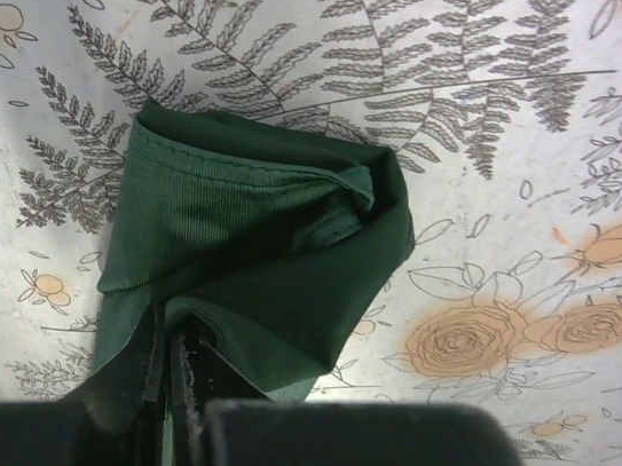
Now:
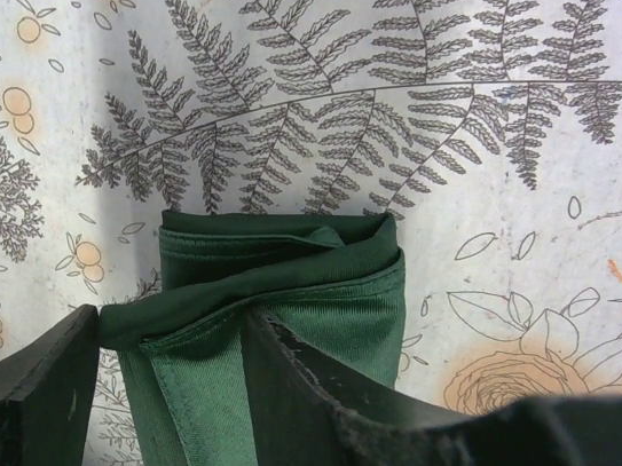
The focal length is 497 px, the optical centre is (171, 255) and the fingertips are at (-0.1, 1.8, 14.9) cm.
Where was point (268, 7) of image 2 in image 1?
[199, 27]
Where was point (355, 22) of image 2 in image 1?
[302, 35]
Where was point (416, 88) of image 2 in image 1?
[372, 98]
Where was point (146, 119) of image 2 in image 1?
[80, 157]
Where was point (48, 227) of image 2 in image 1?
out of view
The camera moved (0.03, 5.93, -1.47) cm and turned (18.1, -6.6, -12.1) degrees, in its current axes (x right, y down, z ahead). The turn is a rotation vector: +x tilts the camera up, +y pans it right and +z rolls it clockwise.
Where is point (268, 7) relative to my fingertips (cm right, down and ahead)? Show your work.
In image 1: (199, 27)
Lens distortion: small
Without the rotation = (199, 27) rotated by (-18.1, 6.6, 12.1) degrees = (281, 211)
Shift in y = 211 - 7 = 204 px
Pixels from centre = 211 - 255 = -44 px
Depth = (focal length * move down - pixels from centre * move ahead) / shift = (497 * 5.93 - (-44) * (-1.47)) / 204 = (2947.21 - 64.68) / 204 = 2882.53 / 204 = 14.1 cm
Right of the camera = (x - centre x) * depth / focal length = (268 - 171) * 14.1 / 497 = 2.8 cm
Down from the camera = (y - centre y) * depth / focal length = (7 - 255) * 14.1 / 497 = -7.0 cm
Offset = (right, down, depth) - fingertips = (2.8, -7.0, 14.1) - (-0.1, 1.8, 14.9) = (2.9, -8.8, -0.8) cm
If I closed now, would that point be between the fingertips? no
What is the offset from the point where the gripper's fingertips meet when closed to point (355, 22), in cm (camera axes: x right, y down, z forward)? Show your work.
In image 1: (302, 35)
Lens distortion: small
Without the rotation = (302, 35) rotated by (-18.1, 6.6, 12.1) degrees = (379, 235)
Shift in y = 235 - 22 = 213 px
Pixels from centre = 235 - 255 = -20 px
Depth = (focal length * move down - pixels from centre * move ahead) / shift = (497 * 5.93 - (-20) * (-1.47)) / 213 = (2947.21 - 29.4) / 213 = 2917.81 / 213 = 13.7 cm
Right of the camera = (x - centre x) * depth / focal length = (355 - 171) * 13.7 / 497 = 5.1 cm
Down from the camera = (y - centre y) * depth / focal length = (22 - 255) * 13.7 / 497 = -6.4 cm
Offset = (right, down, depth) - fingertips = (5.1, -6.4, 13.7) - (-0.1, 1.8, 14.9) = (5.2, -8.2, -1.2) cm
If I closed now, would that point be between the fingertips? no
